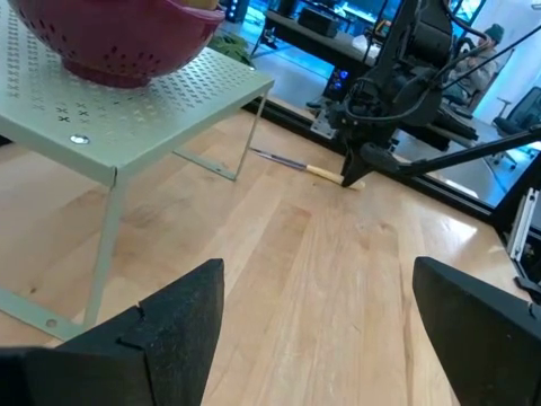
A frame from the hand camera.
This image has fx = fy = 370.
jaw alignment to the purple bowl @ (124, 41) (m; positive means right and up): -0.11, 0.07
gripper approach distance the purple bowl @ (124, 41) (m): 0.14
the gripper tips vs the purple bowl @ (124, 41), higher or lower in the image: lower
